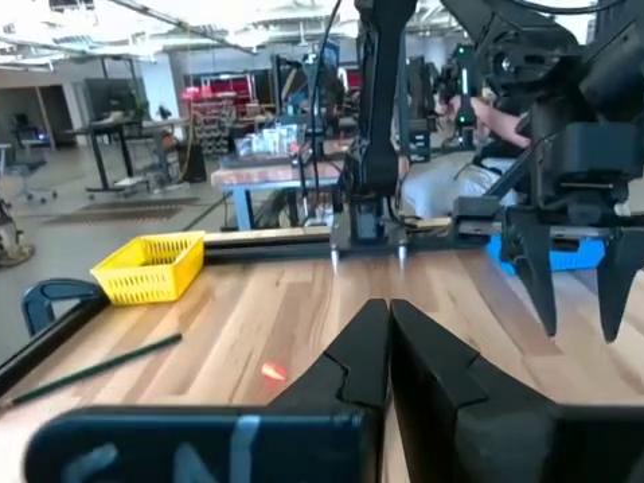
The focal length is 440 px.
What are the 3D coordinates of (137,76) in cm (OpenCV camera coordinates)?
(-190.1, -171.5, 465.5)

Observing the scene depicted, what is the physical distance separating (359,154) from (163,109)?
15.333 feet

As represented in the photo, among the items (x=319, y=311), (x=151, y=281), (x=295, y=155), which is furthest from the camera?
(x=295, y=155)

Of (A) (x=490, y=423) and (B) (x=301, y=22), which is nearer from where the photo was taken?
(A) (x=490, y=423)

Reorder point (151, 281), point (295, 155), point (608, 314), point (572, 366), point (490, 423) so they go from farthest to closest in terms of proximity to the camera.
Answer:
point (295, 155), point (151, 281), point (572, 366), point (608, 314), point (490, 423)

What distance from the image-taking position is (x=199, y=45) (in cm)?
462.4

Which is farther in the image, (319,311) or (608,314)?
(319,311)

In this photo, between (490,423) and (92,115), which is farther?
(92,115)

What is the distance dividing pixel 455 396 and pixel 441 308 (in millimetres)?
471

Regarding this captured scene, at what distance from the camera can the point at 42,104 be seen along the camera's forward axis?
4.574 m

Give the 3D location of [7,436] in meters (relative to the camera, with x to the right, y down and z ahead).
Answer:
(-0.263, 0.164, 0.380)

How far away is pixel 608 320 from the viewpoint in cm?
28.9

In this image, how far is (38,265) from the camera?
11.389 feet

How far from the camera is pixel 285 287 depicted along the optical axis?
62.0 centimetres

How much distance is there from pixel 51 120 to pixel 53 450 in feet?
18.058

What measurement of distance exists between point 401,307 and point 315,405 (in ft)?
0.147

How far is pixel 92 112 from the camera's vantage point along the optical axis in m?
4.634

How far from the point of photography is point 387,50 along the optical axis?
594 millimetres

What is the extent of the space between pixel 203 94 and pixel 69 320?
180.67 inches

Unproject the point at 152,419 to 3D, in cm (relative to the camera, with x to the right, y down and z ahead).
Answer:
(-1.3, 1.4, 3.5)

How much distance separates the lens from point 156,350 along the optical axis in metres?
0.489

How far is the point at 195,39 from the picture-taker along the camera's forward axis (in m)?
4.594

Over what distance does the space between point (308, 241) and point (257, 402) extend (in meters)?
0.396
